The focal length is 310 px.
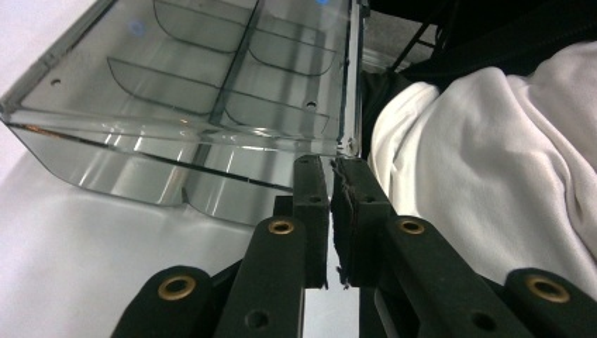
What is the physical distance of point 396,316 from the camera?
0.067 metres

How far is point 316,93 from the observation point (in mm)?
211

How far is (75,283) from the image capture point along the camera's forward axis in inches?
4.83

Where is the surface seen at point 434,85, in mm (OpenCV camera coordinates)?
(153, -95, 344)

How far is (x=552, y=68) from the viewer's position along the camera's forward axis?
0.235 m

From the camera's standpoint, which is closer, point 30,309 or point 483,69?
point 30,309

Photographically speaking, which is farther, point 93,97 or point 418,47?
point 418,47

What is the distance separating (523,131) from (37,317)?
0.273 m

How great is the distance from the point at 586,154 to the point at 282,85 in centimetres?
18.7

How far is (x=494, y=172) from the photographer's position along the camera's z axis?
0.200m

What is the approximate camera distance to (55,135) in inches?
4.20

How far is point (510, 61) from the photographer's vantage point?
0.282 metres

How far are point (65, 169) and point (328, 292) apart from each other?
0.128 m

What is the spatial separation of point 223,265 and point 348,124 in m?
0.086

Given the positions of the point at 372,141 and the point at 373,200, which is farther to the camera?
the point at 372,141

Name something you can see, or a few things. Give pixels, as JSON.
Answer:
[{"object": "clear compartment box", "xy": [190, 106]}]

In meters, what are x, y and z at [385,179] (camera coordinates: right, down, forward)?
(0.071, 0.008, 0.250)

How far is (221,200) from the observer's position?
132 millimetres
